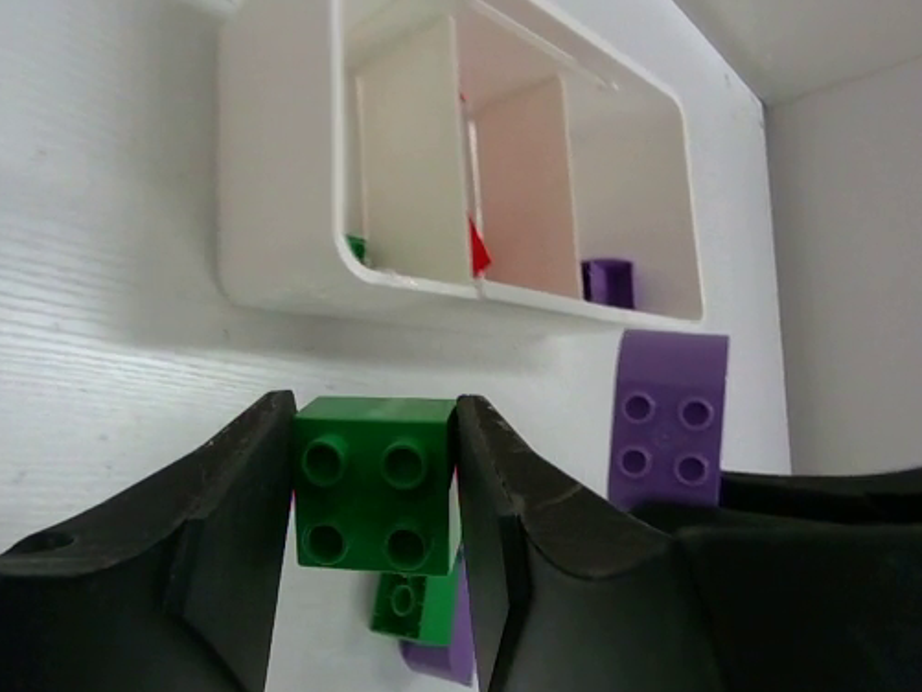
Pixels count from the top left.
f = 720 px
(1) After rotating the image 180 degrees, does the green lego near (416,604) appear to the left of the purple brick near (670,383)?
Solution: No
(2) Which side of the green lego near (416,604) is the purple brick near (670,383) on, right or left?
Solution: Right
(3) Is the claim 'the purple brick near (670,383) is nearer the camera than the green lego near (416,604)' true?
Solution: Yes
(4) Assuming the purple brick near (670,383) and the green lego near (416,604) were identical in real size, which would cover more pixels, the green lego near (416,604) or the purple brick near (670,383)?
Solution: The purple brick
